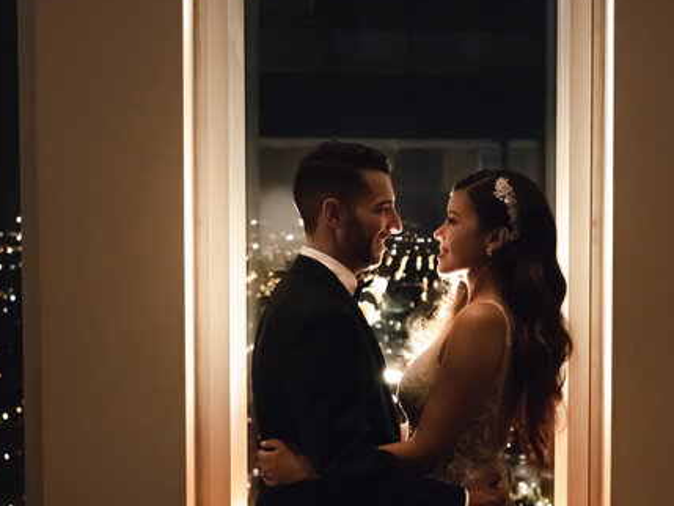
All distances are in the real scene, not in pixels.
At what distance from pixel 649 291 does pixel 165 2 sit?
1.38 m

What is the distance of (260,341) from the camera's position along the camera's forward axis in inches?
79.6

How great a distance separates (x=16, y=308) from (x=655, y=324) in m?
1.80

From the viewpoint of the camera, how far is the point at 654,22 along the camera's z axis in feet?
7.29

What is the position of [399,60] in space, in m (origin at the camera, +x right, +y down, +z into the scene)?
(0.18, -0.55, 2.64)

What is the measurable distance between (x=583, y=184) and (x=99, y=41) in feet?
4.20

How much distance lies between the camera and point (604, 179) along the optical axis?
2309mm

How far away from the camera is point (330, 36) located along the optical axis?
266 centimetres

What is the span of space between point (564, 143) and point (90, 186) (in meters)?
1.26

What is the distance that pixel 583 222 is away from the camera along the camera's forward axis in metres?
2.41

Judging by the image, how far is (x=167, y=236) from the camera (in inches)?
89.9

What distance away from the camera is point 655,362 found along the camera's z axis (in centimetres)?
222

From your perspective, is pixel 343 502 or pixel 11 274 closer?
pixel 343 502

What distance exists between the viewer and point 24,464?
2560 mm

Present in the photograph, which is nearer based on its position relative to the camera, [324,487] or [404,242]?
[324,487]

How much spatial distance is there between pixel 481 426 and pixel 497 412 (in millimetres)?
50

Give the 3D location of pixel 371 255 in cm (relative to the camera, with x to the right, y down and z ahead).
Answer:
(8, 1, 209)

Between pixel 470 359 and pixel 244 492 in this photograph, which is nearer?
pixel 470 359

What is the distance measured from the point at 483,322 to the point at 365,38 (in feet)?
3.37

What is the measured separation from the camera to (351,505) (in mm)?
2005

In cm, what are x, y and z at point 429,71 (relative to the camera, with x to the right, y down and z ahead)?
(27, -52, 263)
